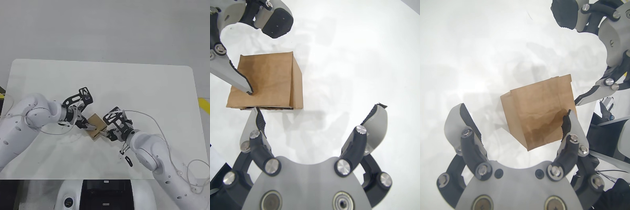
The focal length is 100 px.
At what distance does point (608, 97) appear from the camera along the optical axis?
1.322 m

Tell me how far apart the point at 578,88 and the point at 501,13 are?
0.267m

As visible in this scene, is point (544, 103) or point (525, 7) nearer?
point (544, 103)

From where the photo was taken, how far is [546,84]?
12.7 centimetres

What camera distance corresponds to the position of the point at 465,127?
0.248 ft

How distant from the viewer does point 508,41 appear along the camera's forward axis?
199 millimetres

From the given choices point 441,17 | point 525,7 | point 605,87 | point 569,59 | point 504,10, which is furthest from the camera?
point 569,59

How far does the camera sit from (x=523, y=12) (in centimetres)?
21.4

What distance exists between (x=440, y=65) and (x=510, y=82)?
126 mm

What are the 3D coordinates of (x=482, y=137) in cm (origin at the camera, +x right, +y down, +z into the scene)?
(-8.1, 6.1, 17.4)

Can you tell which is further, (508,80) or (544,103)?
(508,80)

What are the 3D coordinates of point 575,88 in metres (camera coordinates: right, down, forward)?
(0.145, -0.047, 0.278)

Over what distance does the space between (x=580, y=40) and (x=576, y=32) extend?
1.03 inches

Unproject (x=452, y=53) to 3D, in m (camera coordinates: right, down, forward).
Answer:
(-0.127, -0.091, 0.156)

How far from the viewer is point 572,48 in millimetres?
277

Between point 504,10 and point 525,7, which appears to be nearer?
point 504,10

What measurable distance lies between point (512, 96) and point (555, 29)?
0.251 meters

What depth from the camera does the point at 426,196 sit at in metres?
0.129

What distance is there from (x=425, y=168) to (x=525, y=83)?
0.239m

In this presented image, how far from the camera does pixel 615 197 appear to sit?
0.530 m

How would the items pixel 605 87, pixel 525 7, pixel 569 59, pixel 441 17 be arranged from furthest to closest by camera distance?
pixel 569 59, pixel 525 7, pixel 441 17, pixel 605 87

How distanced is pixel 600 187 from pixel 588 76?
32.0 centimetres

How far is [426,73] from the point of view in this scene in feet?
0.456
